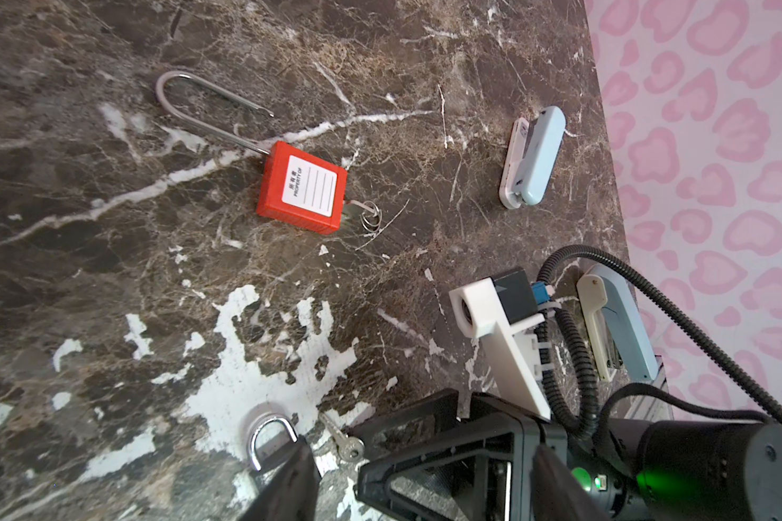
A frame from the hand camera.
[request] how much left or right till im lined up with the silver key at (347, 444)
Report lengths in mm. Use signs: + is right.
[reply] -46
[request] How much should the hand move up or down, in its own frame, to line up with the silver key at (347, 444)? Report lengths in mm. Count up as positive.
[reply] -117
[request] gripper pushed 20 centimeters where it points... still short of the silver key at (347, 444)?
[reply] no
